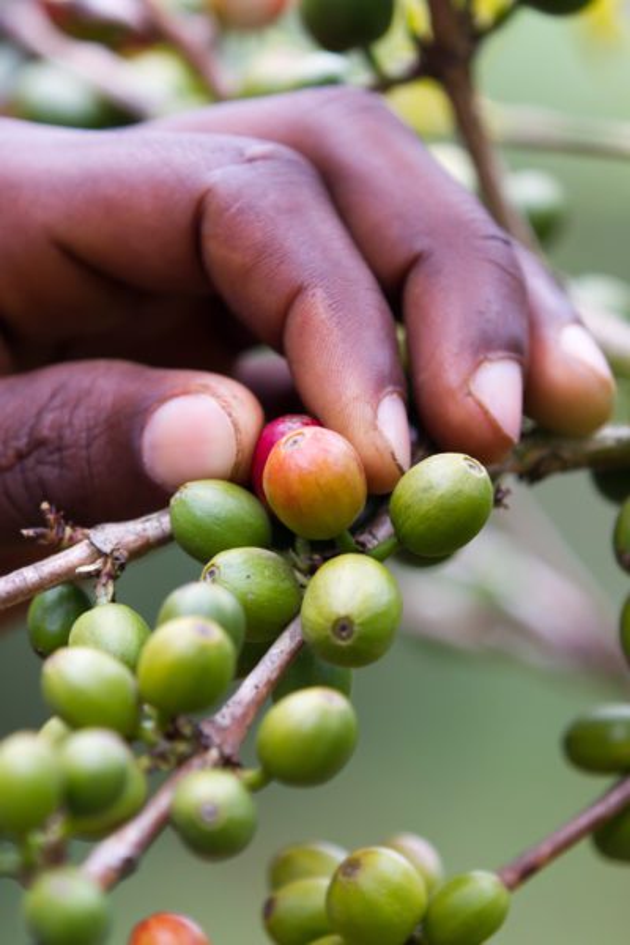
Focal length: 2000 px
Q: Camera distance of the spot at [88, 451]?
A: It's 32.7cm away.
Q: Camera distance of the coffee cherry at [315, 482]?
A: It's 27.1cm away.
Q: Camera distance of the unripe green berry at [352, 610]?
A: It's 25.8cm away.
